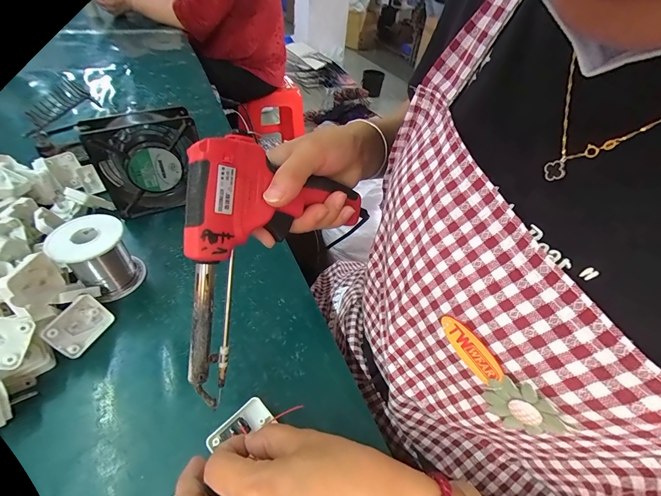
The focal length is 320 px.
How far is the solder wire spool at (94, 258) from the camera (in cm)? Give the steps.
Opposite edges: (63, 223), (138, 287)
Real size: about 10.3 cm
Apparent size = sqrt((138 - 63)^2 + (287 - 223)^2) = 99 px
Depth = focal length * real size / apparent size = 320 * 10.3 / 99 = 33.3 cm
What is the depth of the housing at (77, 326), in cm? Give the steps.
Opposite edges: (100, 302), (54, 349)
Real size: about 6.0 cm
Apparent size = sqrt((100 - 54)^2 + (349 - 302)^2) = 66 px
Depth = focal length * real size / apparent size = 320 * 6.0 / 66 = 29.1 cm
